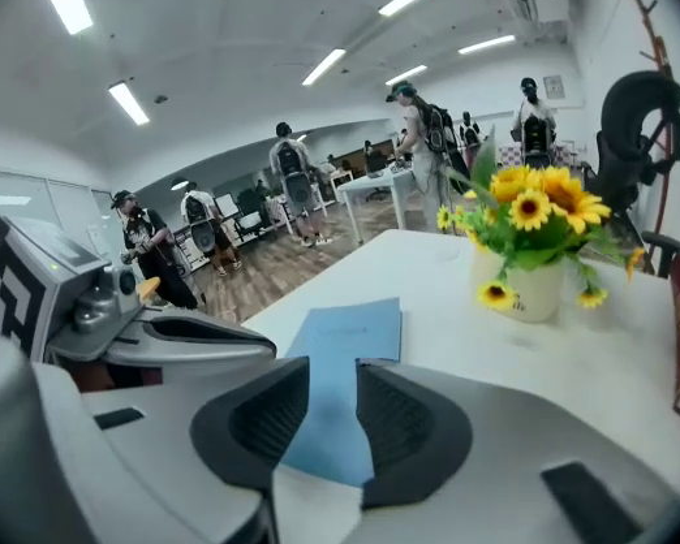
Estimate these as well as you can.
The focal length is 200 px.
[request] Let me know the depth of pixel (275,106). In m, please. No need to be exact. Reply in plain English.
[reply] Around 3.4 m.
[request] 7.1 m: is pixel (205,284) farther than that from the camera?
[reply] No.
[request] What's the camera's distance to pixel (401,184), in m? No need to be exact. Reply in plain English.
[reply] I'd estimate 1.6 m.
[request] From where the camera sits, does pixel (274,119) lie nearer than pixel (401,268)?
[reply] No.
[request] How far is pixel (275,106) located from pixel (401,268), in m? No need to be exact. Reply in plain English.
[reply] About 5.1 m apart.
